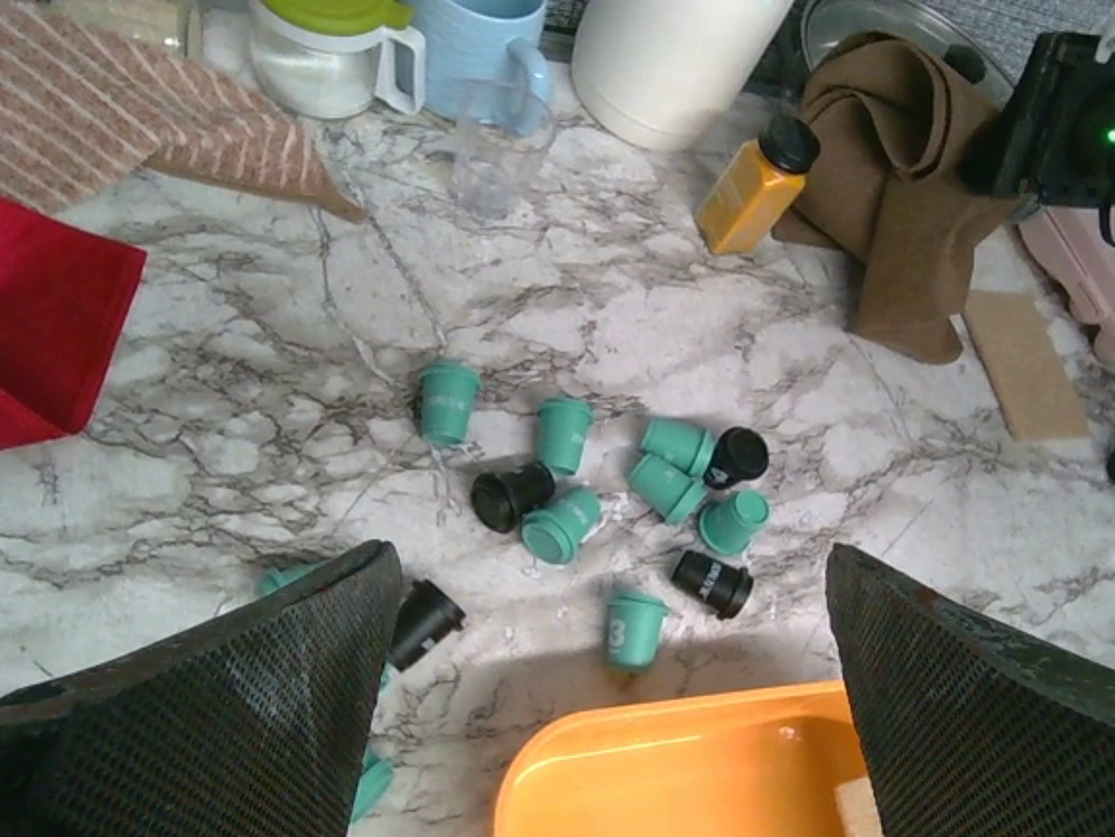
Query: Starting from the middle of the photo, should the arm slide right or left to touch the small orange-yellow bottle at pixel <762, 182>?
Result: Right
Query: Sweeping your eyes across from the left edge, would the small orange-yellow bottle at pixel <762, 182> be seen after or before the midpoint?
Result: After
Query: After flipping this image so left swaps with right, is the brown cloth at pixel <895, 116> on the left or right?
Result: Left
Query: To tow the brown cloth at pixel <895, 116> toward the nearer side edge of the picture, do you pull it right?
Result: Yes
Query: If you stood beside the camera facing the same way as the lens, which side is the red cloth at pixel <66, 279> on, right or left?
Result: Left
